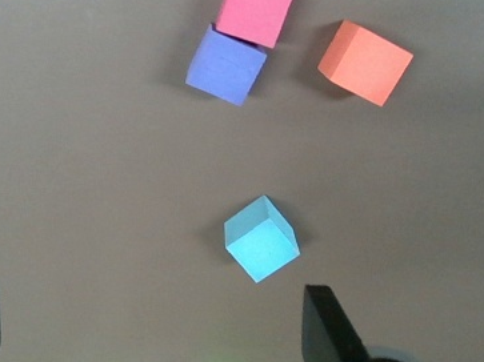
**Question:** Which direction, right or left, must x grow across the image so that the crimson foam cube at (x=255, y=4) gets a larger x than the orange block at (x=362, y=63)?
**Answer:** left

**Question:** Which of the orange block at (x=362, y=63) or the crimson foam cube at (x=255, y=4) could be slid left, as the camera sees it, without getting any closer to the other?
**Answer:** the crimson foam cube

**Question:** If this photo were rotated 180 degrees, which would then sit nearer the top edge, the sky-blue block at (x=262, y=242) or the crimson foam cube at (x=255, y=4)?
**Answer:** the sky-blue block

